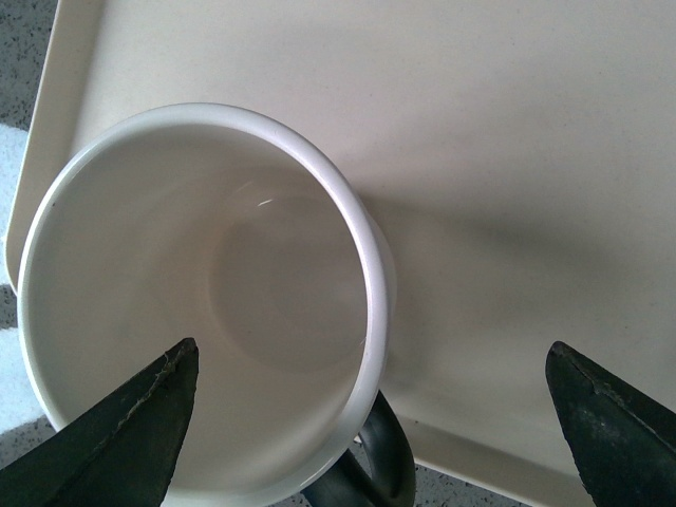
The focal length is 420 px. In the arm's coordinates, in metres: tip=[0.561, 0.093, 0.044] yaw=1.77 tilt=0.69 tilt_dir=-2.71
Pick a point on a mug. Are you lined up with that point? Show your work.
Mug: at (233, 203)
Going straight down, the gripper lands at: (371, 352)
Gap right in the image ≈ -0.064 m
Gap up in the image ≈ 0.055 m
Image right, in the arm's axes = (cos(yaw), sin(yaw)) = (cos(1.77), sin(1.77)) = (-0.198, 0.980)
Image up, in the arm's axes = (-sin(yaw), cos(yaw)) = (-0.980, -0.198)
Move = gap right * image right + gap up * image up = -0.064 * (-0.198, 0.980) + 0.055 * (-0.980, -0.198) = (-0.041, -0.074) m
New position = tip + move = (0.561, 0.093) + (-0.041, -0.074) = (0.520, 0.019) m
Distance to move = sqrt((-0.041)^2 + (-0.074)^2) = 0.085 m
Lined up (within 0.02 m)? 0.085 >= 0.02, so no
